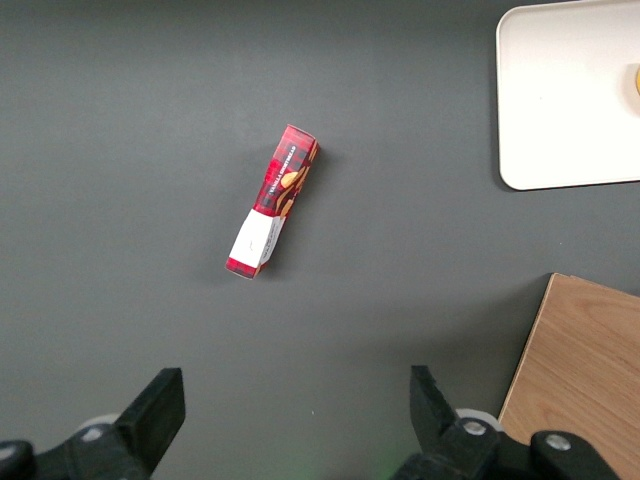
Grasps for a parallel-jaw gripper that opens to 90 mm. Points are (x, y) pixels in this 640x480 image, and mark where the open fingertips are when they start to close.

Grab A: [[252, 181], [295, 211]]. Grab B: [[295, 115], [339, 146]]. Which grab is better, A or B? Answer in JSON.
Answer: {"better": "A", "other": "slips"}

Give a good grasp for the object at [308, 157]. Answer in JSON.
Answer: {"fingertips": [[243, 194], [301, 206]]}

